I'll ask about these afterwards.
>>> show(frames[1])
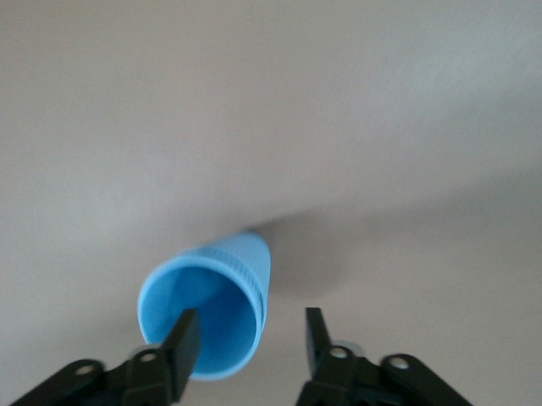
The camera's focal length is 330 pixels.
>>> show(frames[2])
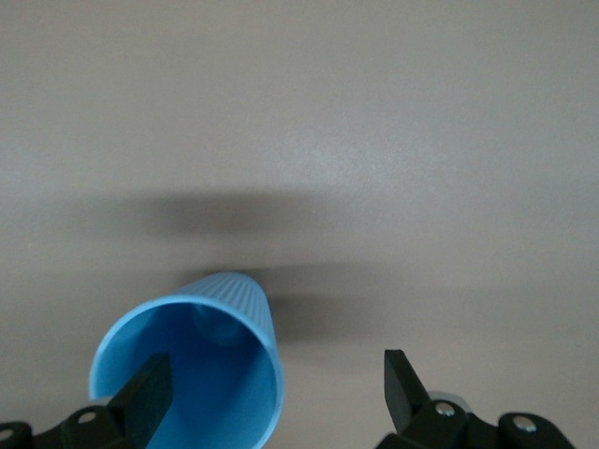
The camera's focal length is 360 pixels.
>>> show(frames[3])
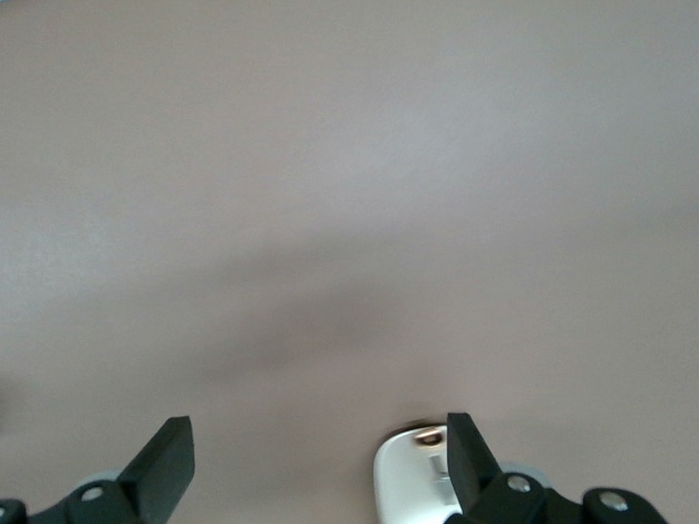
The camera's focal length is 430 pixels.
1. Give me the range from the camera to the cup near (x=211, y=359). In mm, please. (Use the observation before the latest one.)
233 mm.
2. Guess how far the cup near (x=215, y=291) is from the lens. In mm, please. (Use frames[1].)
285 mm.
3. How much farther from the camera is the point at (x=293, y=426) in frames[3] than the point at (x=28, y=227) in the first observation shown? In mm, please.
189 mm.
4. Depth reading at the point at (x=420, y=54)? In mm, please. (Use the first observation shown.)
276 mm.
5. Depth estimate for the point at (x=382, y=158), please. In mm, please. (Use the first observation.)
295 mm.
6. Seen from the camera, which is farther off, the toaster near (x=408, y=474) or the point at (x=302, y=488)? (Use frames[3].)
The point at (x=302, y=488).
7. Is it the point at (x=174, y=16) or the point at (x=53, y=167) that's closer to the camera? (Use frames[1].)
The point at (x=174, y=16).
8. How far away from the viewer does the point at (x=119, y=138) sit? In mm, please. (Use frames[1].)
330 mm.
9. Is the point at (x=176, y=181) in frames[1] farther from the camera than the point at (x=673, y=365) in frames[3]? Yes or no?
No.
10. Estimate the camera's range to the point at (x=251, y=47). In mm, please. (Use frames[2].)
233 mm.
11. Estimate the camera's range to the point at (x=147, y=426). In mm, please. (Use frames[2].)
125 mm.
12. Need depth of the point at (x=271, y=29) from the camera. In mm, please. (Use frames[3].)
479 mm.
